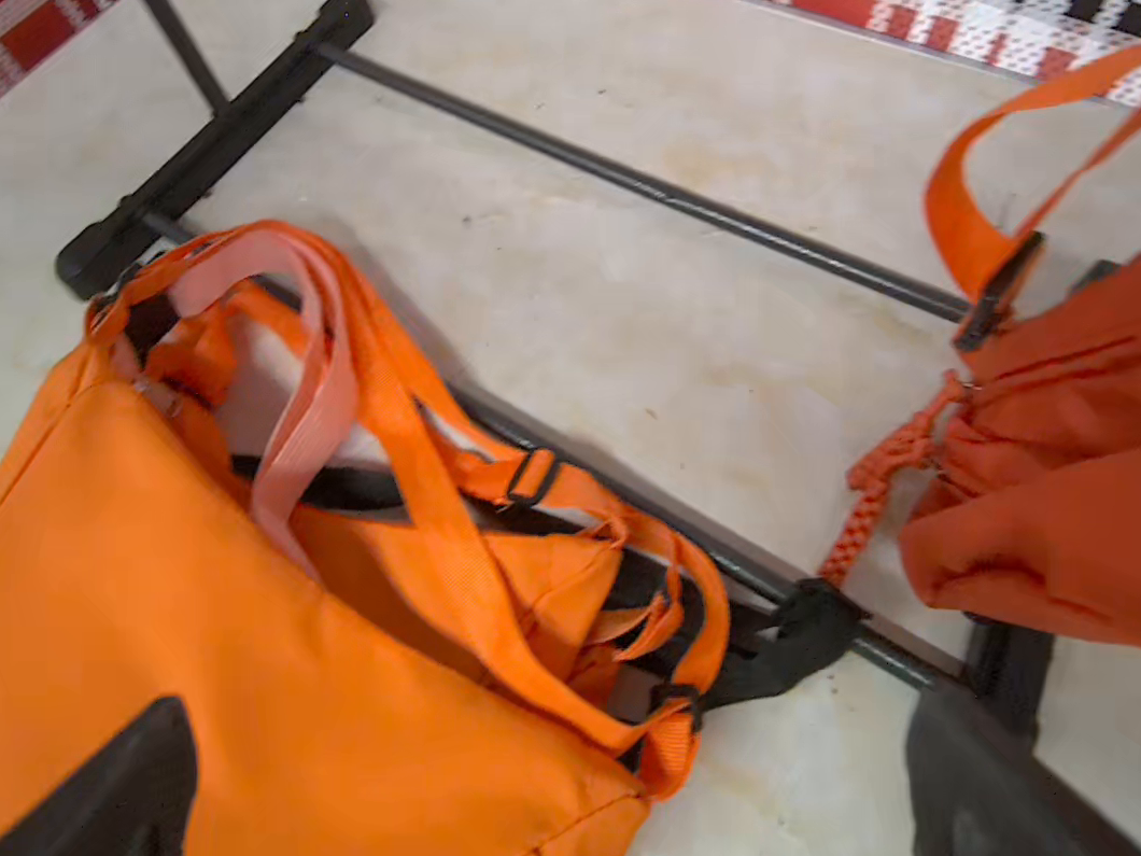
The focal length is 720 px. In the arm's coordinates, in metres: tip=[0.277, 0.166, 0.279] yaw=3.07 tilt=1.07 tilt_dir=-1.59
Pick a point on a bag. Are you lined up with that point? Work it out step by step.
Bag: at (390, 662)
Spot straight below the gripper: (583, 823)
Error right in the image ≈ -0.077 m
Error up in the image ≈ 0.051 m
Image right, in the arm's axes = (cos(yaw), sin(yaw)) = (cos(3.07), sin(3.07)) = (-0.997, 0.072)
Image up, in the arm's axes = (-sin(yaw), cos(yaw)) = (-0.072, -0.997)
Move = error right · image right + error up · image up = -0.077 · (-0.997, 0.072) + 0.051 · (-0.072, -0.997) = (0.073, -0.056) m
New position = tip + move = (0.277, 0.166) + (0.073, -0.056) = (0.350, 0.110) m
Distance to move = √(0.073² + (-0.056)²) = 0.092 m
Lined up (within 0.02 m)? 0.092 ≥ 0.02, so no
